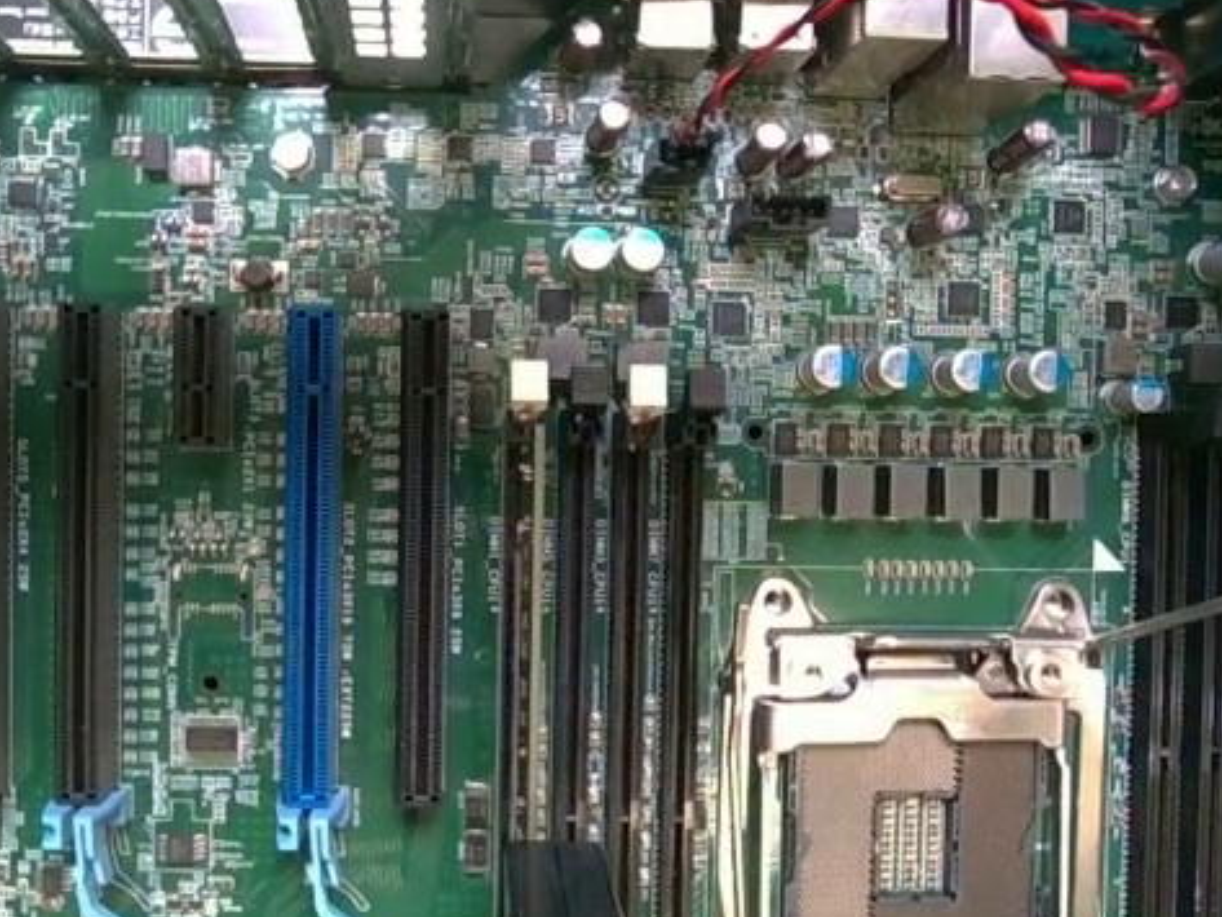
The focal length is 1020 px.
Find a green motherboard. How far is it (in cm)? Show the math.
Location: (915, 510)
Endpoints: (495, 94), (500, 913)
Apparent size = √((500 - 495)² + (913 - 94)²) = 819 px
True size ≈ 15.6 cm
Distance = focal length · true size / apparent size = 1020 · 15.6 / 819 = 19.4 cm
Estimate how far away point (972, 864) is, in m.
0.196
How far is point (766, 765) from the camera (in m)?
0.194
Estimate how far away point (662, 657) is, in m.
0.194
